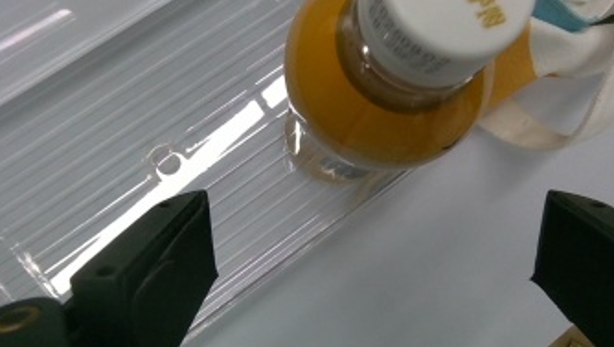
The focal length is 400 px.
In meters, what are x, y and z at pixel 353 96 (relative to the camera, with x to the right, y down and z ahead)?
(0.012, -0.019, 0.097)

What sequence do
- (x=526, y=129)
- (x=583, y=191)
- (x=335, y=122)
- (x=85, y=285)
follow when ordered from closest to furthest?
1. (x=85, y=285)
2. (x=335, y=122)
3. (x=526, y=129)
4. (x=583, y=191)

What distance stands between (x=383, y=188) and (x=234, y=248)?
9.4 centimetres

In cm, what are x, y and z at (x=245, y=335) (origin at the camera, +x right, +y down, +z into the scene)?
(-3.5, 9.2, 22.6)

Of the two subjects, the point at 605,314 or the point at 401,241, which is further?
the point at 401,241

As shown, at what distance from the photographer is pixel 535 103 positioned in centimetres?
24.7

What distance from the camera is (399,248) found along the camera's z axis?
23.5 centimetres

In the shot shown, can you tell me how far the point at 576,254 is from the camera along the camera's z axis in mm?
78

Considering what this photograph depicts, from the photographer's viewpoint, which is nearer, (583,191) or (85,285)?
(85,285)

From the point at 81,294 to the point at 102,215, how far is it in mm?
178

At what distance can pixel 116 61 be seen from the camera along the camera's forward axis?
23.0 cm

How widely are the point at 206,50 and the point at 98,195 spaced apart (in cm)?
10.1

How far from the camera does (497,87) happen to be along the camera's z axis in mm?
193

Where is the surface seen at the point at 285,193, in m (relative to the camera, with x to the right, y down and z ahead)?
(-0.012, 0.012, 0.232)

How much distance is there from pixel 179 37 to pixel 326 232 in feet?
0.459

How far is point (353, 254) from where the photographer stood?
233mm

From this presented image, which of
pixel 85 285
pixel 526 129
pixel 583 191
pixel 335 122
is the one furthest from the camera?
pixel 583 191

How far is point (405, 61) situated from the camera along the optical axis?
75 millimetres

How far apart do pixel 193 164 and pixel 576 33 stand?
0.647ft

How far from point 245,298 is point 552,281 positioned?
17.4 centimetres

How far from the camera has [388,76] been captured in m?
0.083

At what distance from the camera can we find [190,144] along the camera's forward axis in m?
0.230

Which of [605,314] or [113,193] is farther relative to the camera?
[113,193]
